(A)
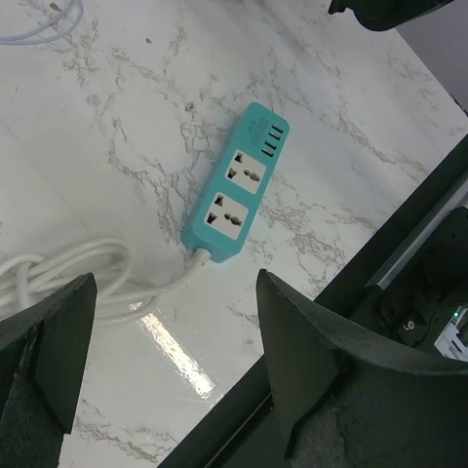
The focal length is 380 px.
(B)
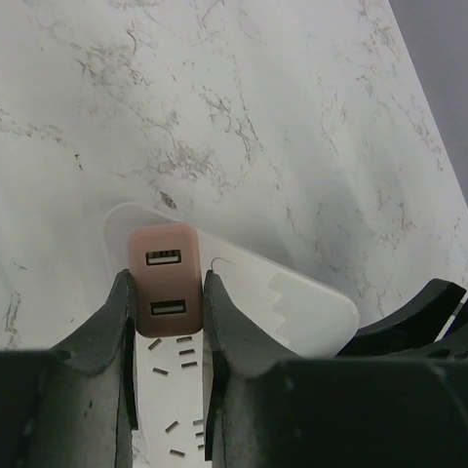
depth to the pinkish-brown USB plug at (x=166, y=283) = 0.133 metres.
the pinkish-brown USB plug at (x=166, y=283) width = 0.023 metres.
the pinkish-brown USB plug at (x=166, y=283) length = 0.039 metres.
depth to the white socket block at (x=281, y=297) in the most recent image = 0.190 metres.
